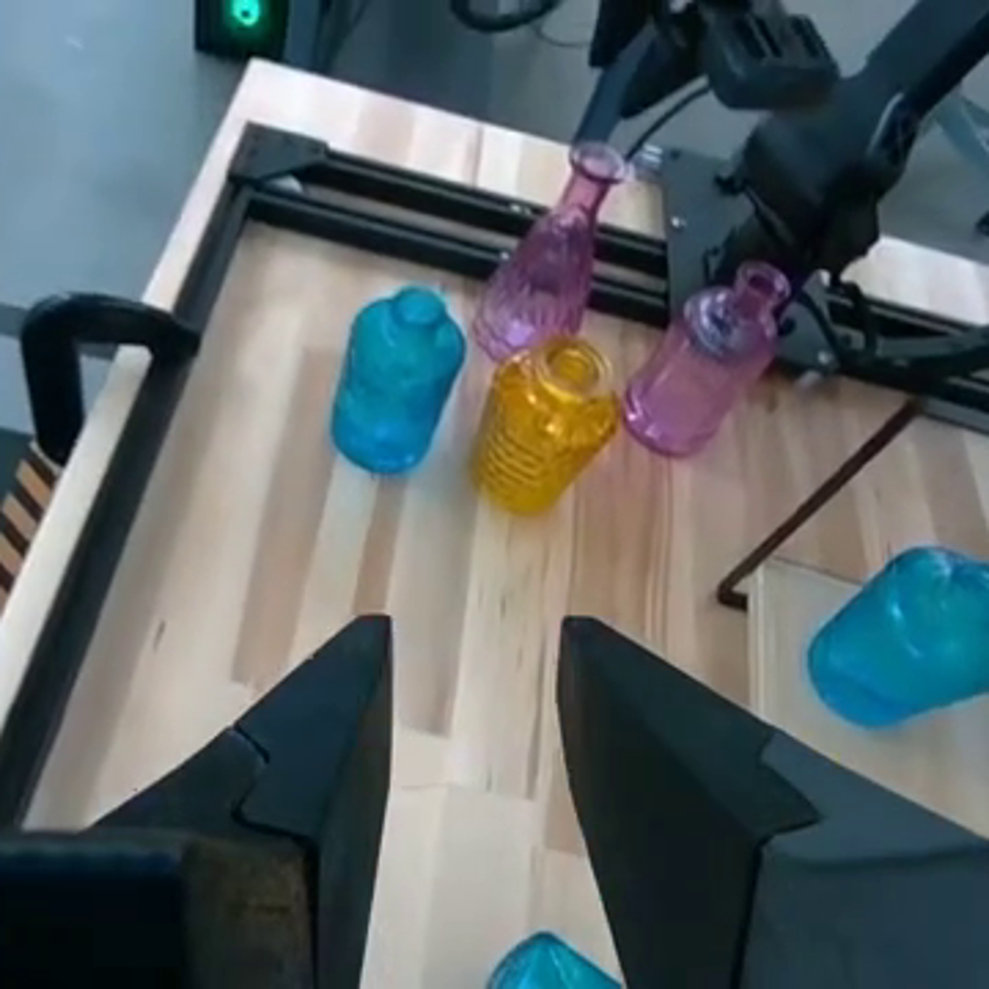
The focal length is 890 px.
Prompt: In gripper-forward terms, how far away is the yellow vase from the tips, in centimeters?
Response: 35.5 cm.

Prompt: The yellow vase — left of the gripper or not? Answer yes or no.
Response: No.

